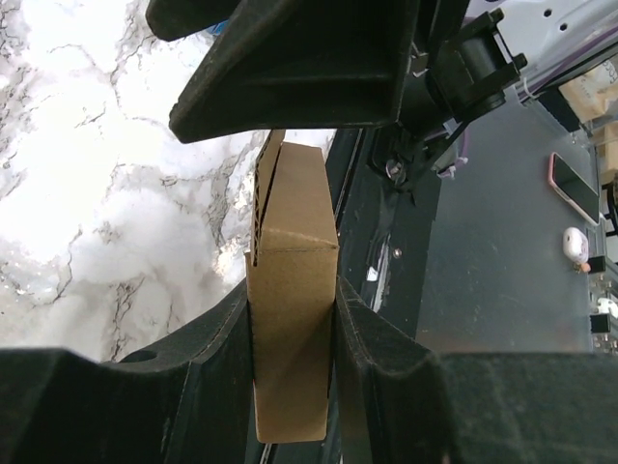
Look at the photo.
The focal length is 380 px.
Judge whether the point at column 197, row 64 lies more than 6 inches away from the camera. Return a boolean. True
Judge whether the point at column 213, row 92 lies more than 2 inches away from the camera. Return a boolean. True
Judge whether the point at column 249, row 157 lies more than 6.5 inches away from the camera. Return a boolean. True
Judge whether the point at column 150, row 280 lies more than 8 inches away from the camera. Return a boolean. True
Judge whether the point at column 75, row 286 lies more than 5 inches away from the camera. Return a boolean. True
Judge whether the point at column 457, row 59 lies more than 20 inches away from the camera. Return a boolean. False
